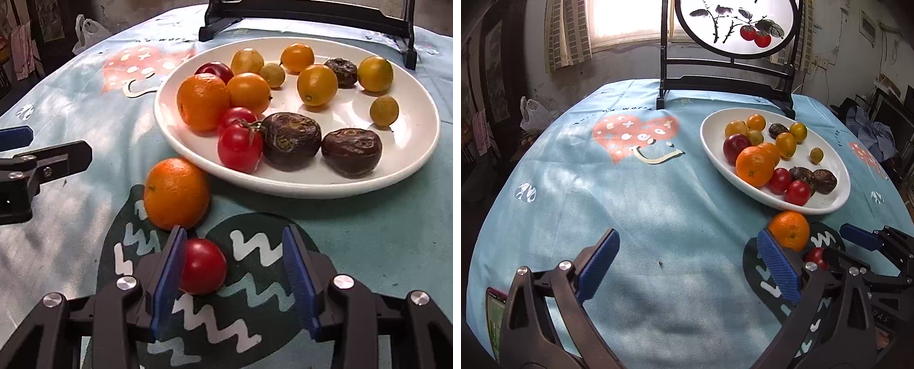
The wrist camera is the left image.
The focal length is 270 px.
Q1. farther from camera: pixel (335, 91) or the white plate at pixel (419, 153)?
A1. Pixel (335, 91).

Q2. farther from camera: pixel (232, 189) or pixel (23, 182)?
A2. Pixel (232, 189).

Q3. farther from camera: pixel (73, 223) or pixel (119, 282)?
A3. Pixel (73, 223).

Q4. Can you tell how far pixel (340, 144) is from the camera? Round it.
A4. 16 centimetres.

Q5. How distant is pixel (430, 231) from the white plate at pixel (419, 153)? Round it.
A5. 5 centimetres.

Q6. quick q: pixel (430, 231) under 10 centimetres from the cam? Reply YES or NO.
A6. NO.

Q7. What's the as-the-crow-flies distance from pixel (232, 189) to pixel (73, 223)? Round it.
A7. 13 centimetres.

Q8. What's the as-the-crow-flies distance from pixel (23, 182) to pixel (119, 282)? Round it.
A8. 6 centimetres.

